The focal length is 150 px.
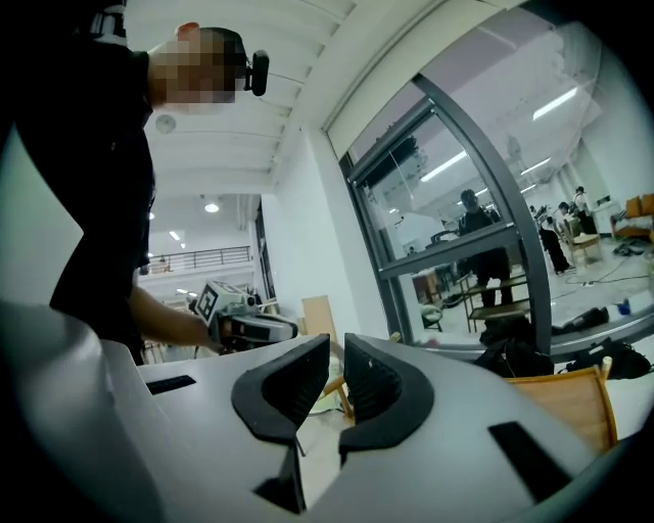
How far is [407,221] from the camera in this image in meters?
0.93

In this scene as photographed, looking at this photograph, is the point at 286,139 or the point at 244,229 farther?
the point at 244,229

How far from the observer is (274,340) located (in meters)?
0.20

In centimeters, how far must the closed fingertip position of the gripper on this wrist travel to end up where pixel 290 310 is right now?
229.9

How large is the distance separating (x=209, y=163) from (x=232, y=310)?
240.7 centimetres

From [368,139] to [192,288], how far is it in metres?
7.08

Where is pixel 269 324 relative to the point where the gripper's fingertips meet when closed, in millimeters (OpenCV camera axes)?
(-84, 41, 93)

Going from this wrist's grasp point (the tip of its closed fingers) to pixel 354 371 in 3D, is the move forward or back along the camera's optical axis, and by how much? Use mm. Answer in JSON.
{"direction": "back", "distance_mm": 21}

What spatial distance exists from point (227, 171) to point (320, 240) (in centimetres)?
189.0

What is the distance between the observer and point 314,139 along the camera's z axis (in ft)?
4.07

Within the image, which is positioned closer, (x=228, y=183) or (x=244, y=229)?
(x=228, y=183)

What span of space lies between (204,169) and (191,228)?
14.723ft

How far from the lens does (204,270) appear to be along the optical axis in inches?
199.87

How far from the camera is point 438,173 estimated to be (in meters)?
0.70

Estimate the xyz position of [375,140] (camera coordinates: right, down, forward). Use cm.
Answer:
(33.4, -92.9, 101.2)

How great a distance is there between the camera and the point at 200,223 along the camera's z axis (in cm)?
463.1

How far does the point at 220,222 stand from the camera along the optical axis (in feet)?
16.77

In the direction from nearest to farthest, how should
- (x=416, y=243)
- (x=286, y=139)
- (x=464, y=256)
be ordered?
1. (x=464, y=256)
2. (x=416, y=243)
3. (x=286, y=139)

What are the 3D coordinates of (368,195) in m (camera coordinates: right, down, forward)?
(0.285, -0.507, 1.172)

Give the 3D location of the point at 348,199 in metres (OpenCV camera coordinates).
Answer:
(0.131, -0.480, 1.205)

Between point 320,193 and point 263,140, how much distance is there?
1.32 metres

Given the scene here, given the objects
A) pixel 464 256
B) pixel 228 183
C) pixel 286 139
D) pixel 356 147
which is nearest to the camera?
pixel 464 256

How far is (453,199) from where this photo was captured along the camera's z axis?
67.2 cm

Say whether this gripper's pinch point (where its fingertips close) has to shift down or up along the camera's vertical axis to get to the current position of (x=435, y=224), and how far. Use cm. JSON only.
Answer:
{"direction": "up", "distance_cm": 24.9}

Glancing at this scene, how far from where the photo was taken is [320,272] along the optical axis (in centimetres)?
128.2

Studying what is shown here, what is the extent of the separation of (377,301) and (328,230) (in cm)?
62.5

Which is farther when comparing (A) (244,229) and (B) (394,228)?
(A) (244,229)
